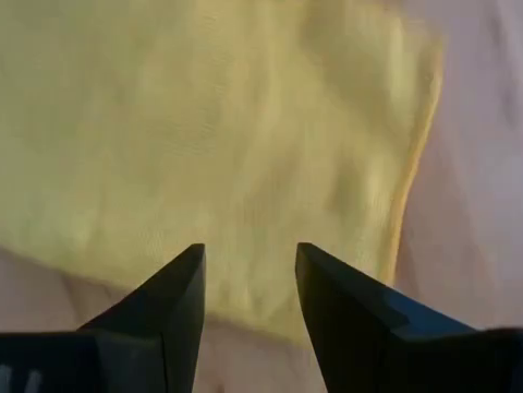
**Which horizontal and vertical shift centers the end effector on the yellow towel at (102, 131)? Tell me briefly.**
Roughly 55 mm to the left and 31 mm up.

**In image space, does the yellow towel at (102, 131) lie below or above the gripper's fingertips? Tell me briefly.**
In the picture, the yellow towel at (102, 131) is above the gripper's fingertips.

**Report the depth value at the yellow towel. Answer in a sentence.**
I'd estimate 139 mm.

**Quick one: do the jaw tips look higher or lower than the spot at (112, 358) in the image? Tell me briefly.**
The jaw tips are higher in the image.

